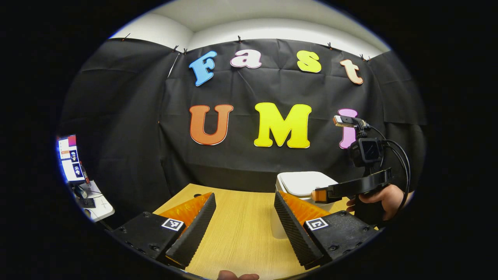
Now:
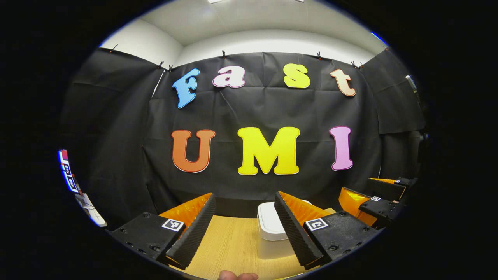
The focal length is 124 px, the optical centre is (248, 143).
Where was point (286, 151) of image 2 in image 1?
[299, 126]
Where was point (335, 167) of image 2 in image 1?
[343, 145]
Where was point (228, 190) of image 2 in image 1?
[244, 162]
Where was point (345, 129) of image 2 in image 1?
[352, 111]
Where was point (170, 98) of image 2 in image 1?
[186, 78]
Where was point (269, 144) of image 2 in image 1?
[283, 119]
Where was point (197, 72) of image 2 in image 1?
[214, 54]
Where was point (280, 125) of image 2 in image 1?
[294, 102]
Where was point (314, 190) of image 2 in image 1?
[325, 165]
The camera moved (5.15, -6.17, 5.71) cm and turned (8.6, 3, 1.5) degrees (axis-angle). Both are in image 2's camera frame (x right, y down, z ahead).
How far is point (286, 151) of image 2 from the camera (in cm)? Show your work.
In image 1: (299, 126)
Lens distortion: small
Corrected for the turn = (299, 126) rotated by (-8.6, -3, -1.5) degrees = (291, 144)
Parallax in y = 144 - 151 = -7 px, too small to triangulate
Depth: about 61.4 cm
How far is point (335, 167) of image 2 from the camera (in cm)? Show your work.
In image 1: (343, 145)
Lens distortion: too large to triangulate
Depth: about 56.4 cm
